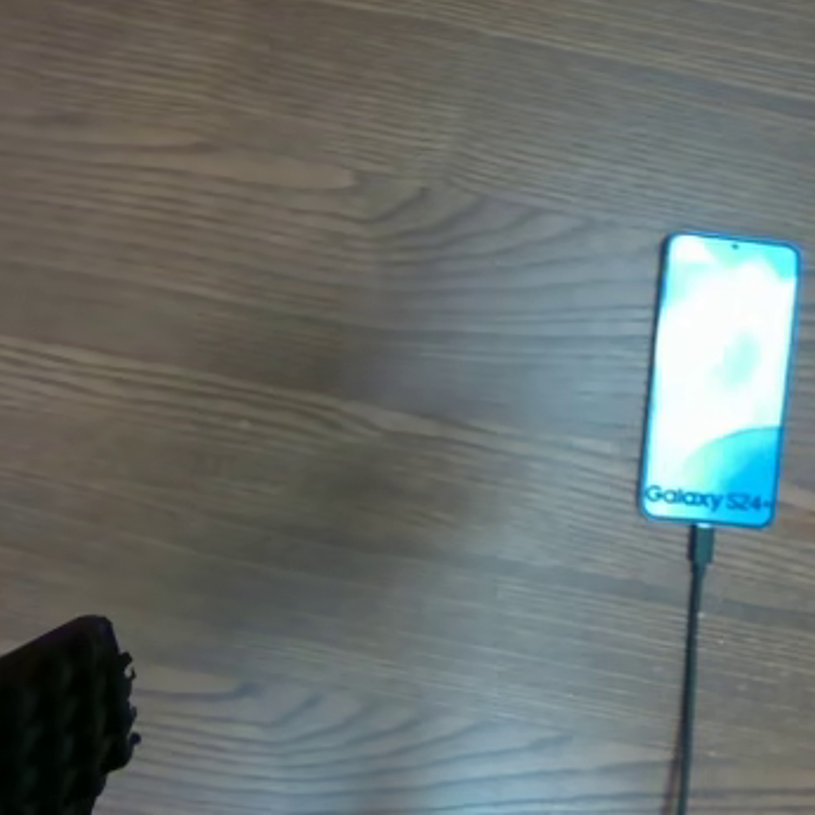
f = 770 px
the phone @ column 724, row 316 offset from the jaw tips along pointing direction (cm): 32.4
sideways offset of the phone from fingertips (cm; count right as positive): 12.6
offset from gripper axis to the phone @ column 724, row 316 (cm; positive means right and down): [12.6, 7.5]
